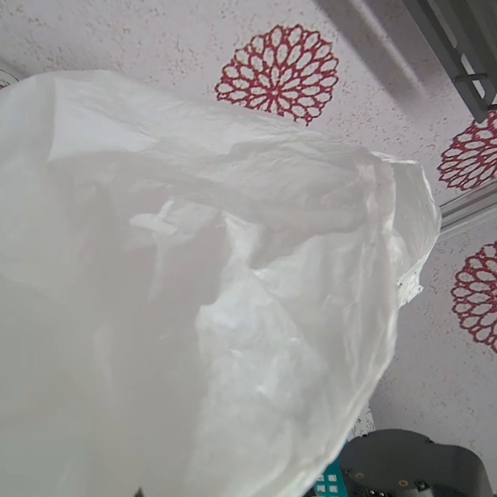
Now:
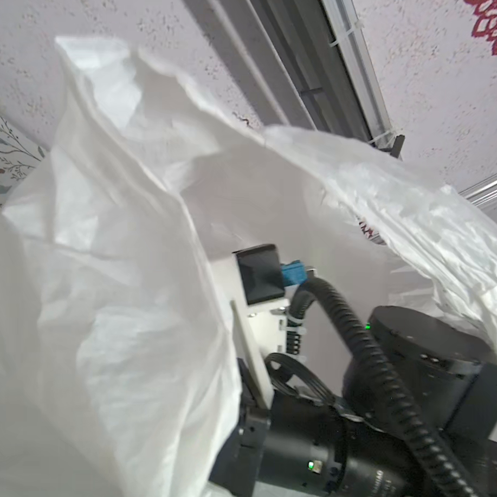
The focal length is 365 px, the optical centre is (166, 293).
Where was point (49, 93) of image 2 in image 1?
[67, 41]
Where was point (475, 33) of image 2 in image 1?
out of view
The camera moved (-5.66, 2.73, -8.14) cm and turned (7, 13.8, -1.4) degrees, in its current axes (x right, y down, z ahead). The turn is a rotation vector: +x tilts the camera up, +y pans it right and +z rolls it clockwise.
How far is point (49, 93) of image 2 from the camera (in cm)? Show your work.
In image 1: (67, 41)
Lens distortion: small, but non-square pixels can throw off triangulation
Depth by eye ≈ 52.1 cm
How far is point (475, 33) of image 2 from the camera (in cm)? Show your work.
In image 1: out of view, so can't triangulate
Depth by eye ≈ 50.8 cm
